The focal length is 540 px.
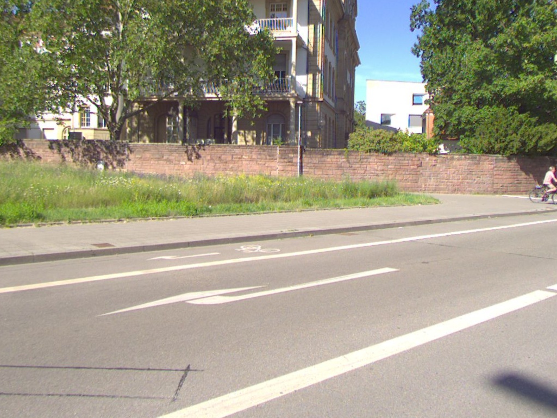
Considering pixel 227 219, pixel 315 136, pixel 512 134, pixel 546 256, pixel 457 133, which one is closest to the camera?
pixel 546 256

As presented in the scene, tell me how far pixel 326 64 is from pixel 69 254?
129 feet

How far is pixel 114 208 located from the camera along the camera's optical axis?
13432 millimetres

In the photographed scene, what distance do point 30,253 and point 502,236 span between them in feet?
33.9

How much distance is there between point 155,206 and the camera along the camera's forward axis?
13.7 metres

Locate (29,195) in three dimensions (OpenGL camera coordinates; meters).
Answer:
(-6.21, 0.32, -13.12)

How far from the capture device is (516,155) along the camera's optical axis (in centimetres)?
3318

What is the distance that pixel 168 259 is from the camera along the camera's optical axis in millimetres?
9006

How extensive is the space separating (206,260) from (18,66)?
79.6ft

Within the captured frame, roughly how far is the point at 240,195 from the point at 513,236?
27.0 ft

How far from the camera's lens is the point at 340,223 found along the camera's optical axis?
1412 cm

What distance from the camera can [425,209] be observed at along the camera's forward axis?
1900 centimetres

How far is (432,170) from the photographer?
3103 cm

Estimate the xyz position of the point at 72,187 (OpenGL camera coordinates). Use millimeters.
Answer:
(-5662, 569, -14460)

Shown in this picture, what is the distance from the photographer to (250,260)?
903 centimetres

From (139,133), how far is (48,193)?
32880 mm

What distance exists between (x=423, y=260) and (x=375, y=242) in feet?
7.70

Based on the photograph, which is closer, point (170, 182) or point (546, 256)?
point (546, 256)

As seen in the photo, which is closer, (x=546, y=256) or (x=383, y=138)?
(x=546, y=256)

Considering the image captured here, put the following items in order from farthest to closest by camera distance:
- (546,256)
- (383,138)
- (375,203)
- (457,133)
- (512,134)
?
(457,133), (512,134), (383,138), (375,203), (546,256)

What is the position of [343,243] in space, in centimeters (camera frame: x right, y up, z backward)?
(134, -68, -1141)

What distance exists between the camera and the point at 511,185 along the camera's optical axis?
1307 inches

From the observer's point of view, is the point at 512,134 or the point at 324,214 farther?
the point at 512,134
